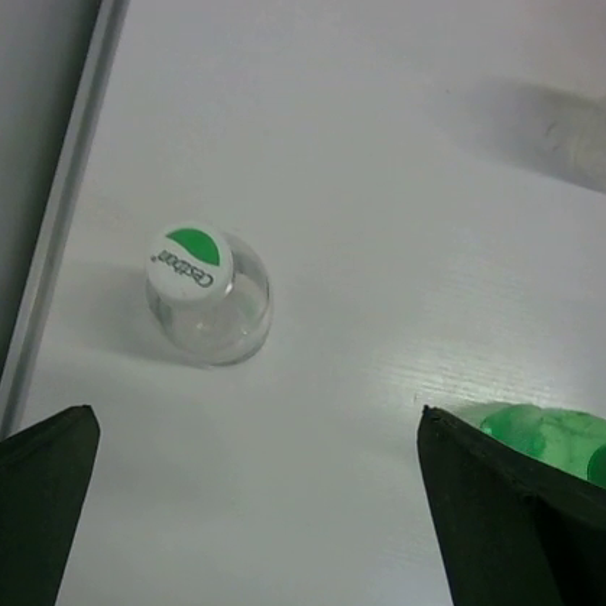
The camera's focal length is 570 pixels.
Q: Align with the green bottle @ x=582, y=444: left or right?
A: Right
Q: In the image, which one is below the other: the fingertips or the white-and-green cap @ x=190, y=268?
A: The fingertips
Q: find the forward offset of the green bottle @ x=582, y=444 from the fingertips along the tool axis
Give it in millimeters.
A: Approximately 67 mm
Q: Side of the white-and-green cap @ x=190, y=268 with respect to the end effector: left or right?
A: Left
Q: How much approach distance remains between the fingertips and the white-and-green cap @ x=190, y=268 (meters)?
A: Approximately 0.071 m
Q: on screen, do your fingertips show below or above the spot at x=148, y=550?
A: Above
